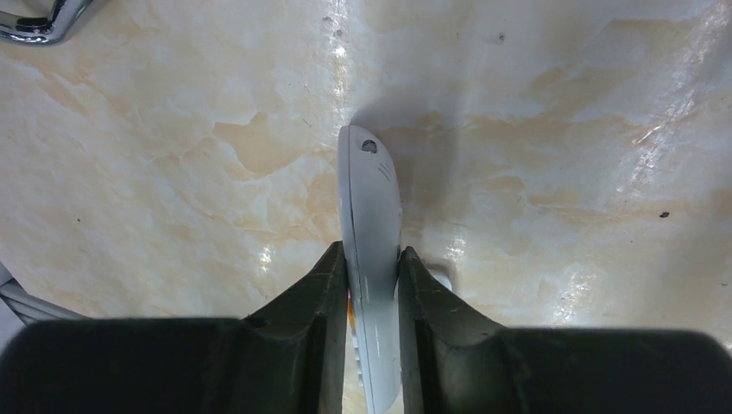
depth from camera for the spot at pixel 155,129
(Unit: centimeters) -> 18.0 cm
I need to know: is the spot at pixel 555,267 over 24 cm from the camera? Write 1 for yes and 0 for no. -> 0
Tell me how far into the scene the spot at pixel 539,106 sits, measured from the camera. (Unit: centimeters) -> 11.6 cm
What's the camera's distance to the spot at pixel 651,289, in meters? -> 0.140 m
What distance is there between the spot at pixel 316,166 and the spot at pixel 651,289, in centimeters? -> 14.0 cm
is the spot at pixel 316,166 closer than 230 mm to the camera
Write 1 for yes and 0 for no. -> 1
